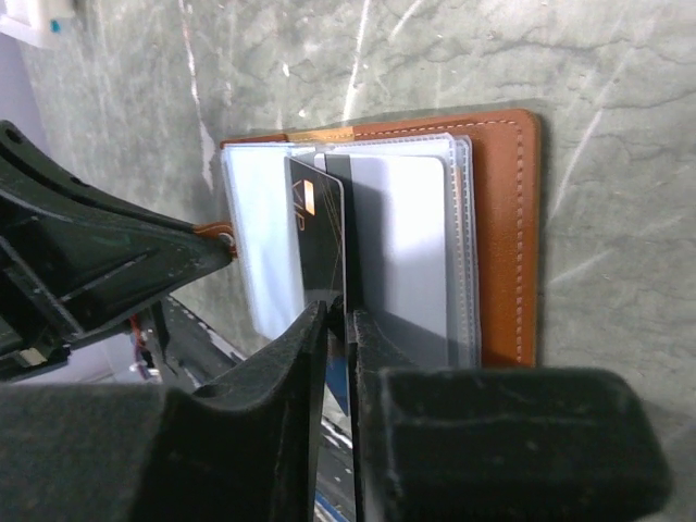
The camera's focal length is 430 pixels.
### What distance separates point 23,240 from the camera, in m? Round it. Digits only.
0.18

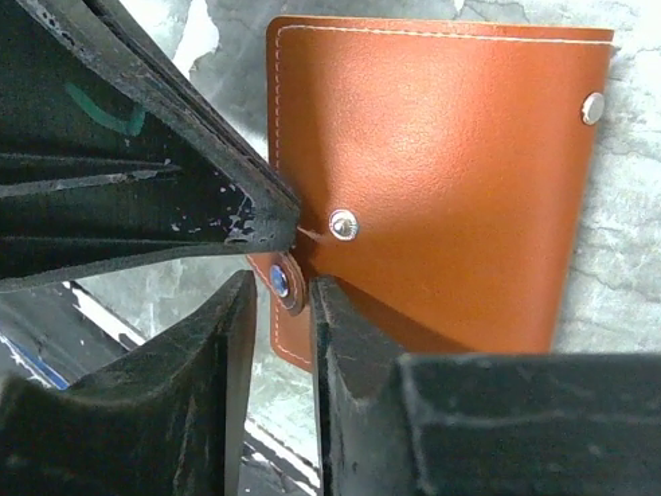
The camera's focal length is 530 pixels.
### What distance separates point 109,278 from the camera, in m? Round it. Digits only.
0.23

